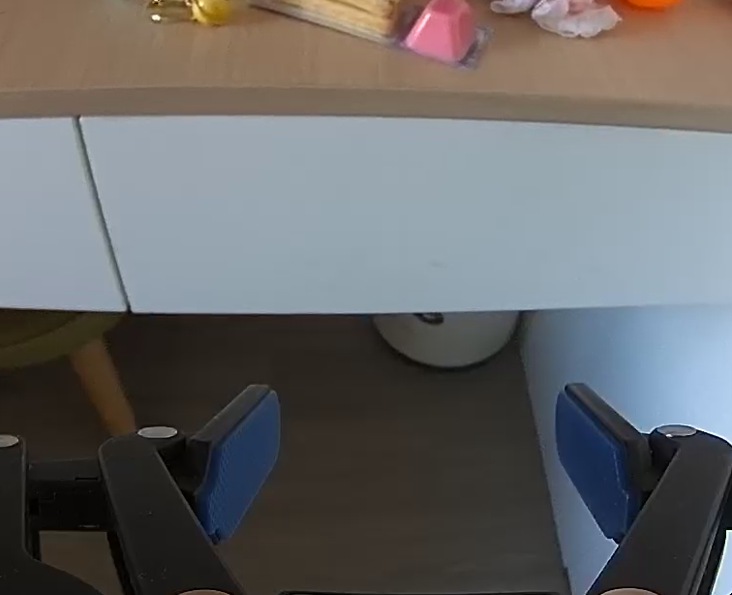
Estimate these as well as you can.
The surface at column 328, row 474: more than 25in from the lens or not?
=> Yes.
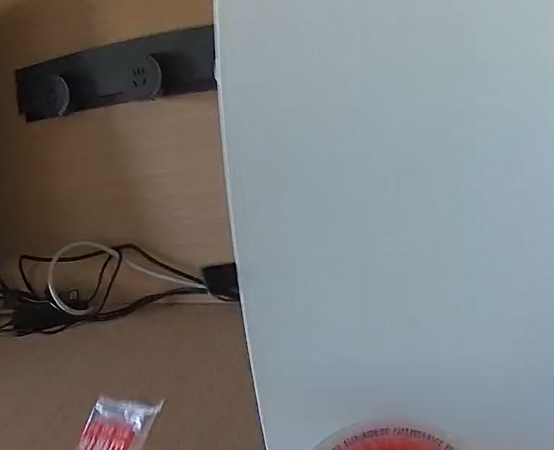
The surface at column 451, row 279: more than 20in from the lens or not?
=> No.
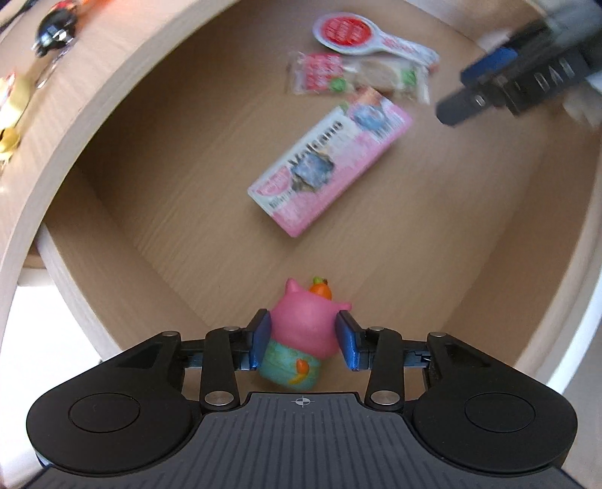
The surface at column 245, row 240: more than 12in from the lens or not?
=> No.
